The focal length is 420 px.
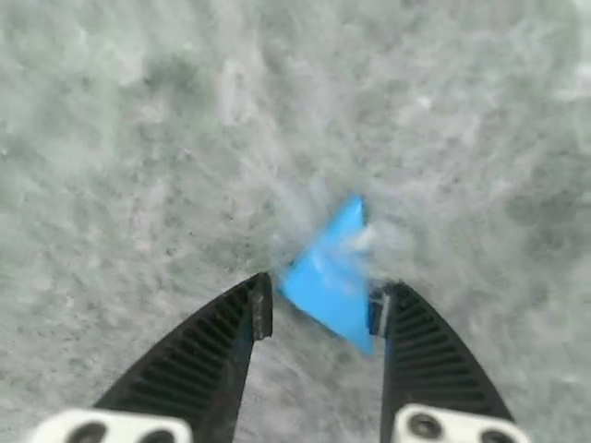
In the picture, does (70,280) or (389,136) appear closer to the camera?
(389,136)

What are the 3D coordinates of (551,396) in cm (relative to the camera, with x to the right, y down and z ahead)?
(7.6, 5.4, 12.8)

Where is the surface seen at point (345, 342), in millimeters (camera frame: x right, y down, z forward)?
(13, 37, 128)

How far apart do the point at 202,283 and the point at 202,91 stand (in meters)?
0.055

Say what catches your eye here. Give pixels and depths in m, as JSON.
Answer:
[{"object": "blue triangle", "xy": [328, 272], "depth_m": 0.115}]

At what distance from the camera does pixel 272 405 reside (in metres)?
0.142

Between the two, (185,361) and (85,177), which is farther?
(85,177)

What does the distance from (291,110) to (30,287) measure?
0.101 m

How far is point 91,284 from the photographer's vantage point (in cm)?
12.9

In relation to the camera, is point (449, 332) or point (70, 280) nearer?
point (449, 332)

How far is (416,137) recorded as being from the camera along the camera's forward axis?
99 mm

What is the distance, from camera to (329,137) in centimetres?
10.2

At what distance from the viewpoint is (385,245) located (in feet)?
0.369

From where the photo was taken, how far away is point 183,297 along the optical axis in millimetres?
127

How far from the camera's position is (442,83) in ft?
0.308

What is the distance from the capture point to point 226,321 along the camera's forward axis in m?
0.105

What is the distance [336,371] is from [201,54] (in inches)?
3.92
